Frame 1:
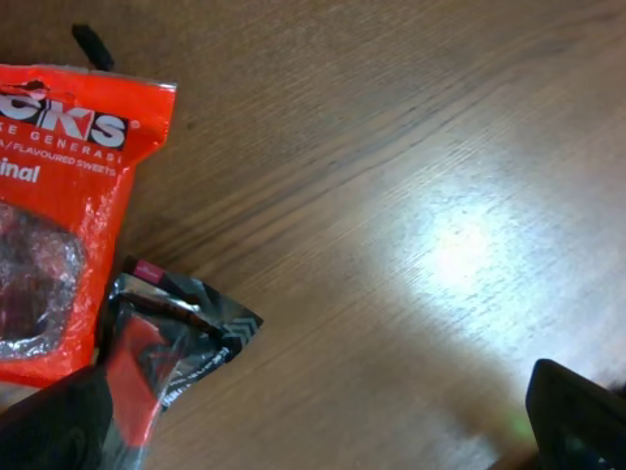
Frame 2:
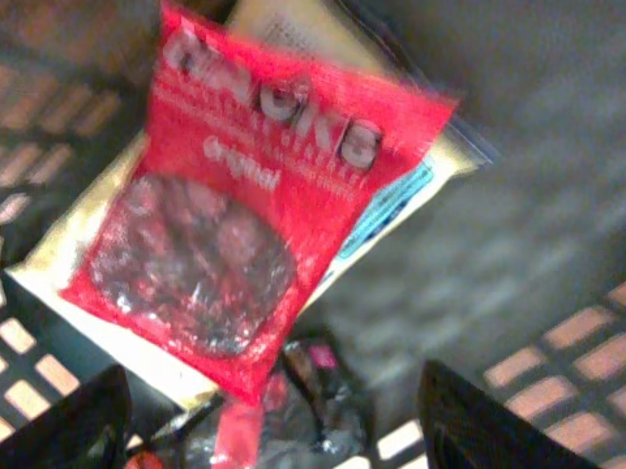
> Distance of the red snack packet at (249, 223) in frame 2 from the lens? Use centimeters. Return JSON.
{"value_cm": 17.2}
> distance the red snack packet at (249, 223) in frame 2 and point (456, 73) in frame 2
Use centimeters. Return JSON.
{"value_cm": 12.9}
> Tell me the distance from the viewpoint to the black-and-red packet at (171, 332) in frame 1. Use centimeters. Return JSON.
{"value_cm": 23.3}
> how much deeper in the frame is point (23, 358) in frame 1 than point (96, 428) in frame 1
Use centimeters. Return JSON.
{"value_cm": 11.0}
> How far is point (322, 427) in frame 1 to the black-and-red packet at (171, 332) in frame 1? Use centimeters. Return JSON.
{"value_cm": 13.2}
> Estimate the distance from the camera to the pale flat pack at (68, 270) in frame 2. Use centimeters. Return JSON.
{"value_cm": 21.2}
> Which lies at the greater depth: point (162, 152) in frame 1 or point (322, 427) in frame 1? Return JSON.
{"value": "point (322, 427) in frame 1"}
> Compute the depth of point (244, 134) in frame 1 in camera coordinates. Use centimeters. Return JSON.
{"value_cm": 23.9}
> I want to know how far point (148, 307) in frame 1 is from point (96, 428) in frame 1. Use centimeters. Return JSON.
{"value_cm": 14.9}
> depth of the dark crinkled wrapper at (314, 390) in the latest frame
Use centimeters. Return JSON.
{"value_cm": 25.2}
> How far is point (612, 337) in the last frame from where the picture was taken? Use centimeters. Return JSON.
{"value_cm": 20.7}
